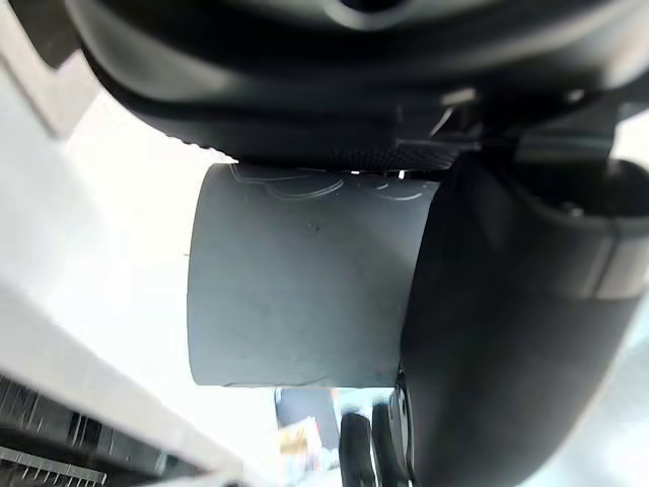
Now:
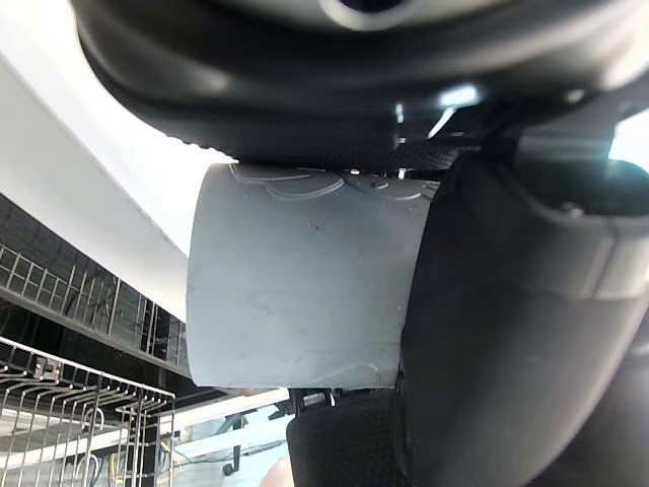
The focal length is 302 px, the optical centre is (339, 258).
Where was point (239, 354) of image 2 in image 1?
moved
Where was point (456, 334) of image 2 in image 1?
on the gripper
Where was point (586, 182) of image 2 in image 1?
on the gripper
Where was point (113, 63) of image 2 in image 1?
on the gripper
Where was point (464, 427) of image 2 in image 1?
on the gripper
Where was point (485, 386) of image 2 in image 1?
on the gripper
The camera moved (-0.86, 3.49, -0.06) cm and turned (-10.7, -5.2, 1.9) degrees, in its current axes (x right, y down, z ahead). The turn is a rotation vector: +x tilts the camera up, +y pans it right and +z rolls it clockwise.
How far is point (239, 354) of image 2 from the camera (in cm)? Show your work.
In image 1: it moved, so can't triangulate
Depth by eye: about 7.6 cm
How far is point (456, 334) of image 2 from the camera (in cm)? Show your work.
In image 1: it moves with the camera, so can't triangulate
Depth by eye: about 5.7 cm
